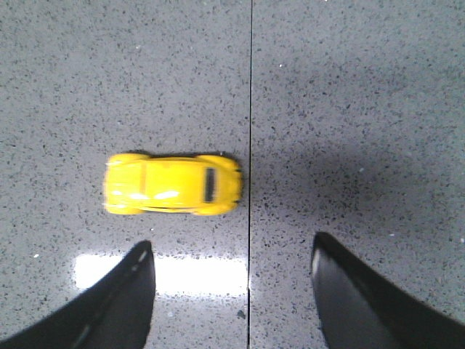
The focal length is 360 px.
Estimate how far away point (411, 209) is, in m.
0.28
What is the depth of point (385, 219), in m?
0.28
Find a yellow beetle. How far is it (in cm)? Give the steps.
Location: (202, 185)
Edges: (104, 183), (241, 184)
Size in pixels = sqrt((241 - 104)**2 + (184 - 183)**2) = 137 px
Physical size ~ 10.6 cm
Distance from the camera = focal length * physical size / size in pixels = 360 * 10.6 / 137 = 27.9 cm
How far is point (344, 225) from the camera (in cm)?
28.1
